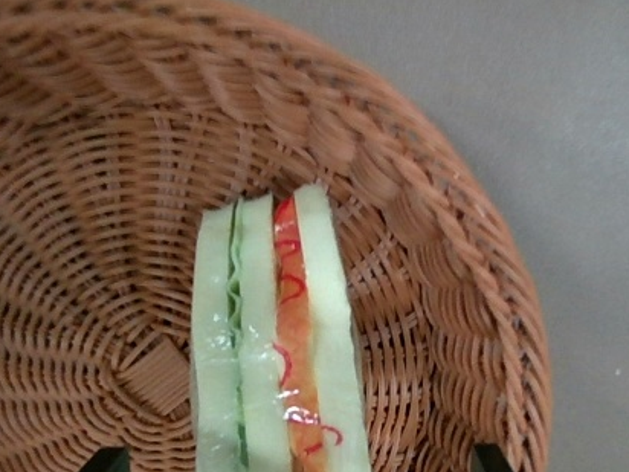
d_depth(the spot at pixel (60, 297), the spot at pixel (385, 96)): 2.7 inches
the spot at pixel (454, 359) depth from viewpoint: 8.8 inches
proximity winner the spot at pixel (70, 165) vs the spot at pixel (216, 278): the spot at pixel (216, 278)
